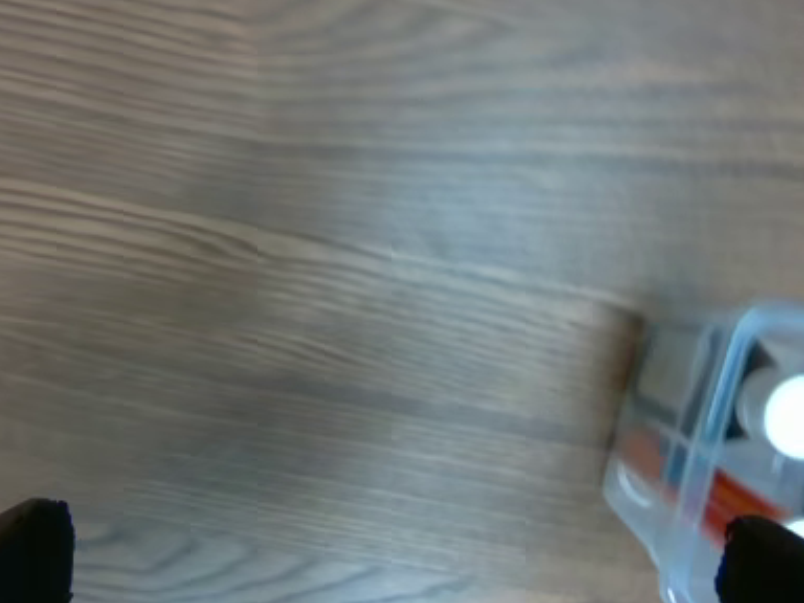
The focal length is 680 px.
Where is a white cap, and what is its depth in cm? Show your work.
Position in the image: (802, 405)
Edges: (802, 375), (802, 459)
Size in pixels = 459 - 375 = 84 px
Physical size ≈ 3.0 cm
Distance = focal length × physical size / size in pixels = 680 × 3.0 / 84 = 24.3 cm
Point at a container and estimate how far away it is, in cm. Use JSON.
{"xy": [696, 474], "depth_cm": 25.6}
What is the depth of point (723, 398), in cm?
25.5
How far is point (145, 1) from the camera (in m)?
0.322
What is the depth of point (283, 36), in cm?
32.8
